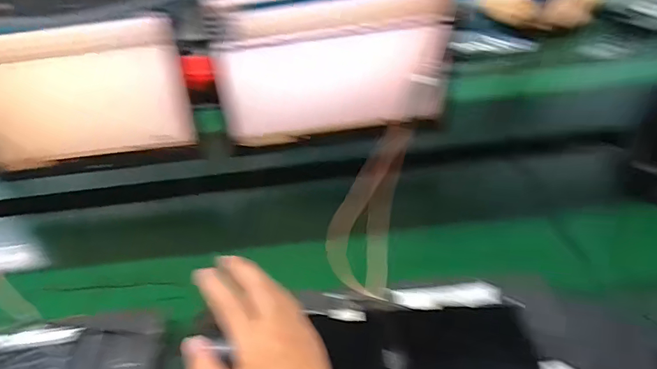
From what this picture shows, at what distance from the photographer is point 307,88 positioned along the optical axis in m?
0.733

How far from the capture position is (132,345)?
0.500 metres

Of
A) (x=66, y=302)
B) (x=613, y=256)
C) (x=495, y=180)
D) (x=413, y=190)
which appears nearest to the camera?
(x=66, y=302)

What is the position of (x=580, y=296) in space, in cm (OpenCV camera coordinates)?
(30.6, 13.7, 60.4)

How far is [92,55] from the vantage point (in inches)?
26.09

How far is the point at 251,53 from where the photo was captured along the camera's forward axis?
0.672m

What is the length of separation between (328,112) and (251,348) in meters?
0.478

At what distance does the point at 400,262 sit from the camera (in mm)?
816

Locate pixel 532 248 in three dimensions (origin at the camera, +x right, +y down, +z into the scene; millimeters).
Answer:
(284, 90, 686)

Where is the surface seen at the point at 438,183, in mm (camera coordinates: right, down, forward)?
(183, -1, 810)

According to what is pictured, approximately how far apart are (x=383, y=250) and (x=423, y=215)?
0.262 m

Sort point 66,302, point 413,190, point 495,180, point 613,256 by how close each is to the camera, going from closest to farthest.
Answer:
point 66,302, point 613,256, point 495,180, point 413,190

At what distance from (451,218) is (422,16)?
0.322m

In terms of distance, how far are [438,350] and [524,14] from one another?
885 millimetres

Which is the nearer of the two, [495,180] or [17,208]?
[495,180]

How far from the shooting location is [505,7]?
3.993 feet

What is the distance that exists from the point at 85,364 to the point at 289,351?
263 millimetres

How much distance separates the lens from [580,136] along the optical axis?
68.8cm

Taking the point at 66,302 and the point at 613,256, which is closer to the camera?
the point at 66,302

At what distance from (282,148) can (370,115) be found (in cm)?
15.9

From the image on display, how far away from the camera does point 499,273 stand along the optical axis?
0.710 metres

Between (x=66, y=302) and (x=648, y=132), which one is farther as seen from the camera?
(x=648, y=132)

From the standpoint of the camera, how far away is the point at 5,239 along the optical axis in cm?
89.5
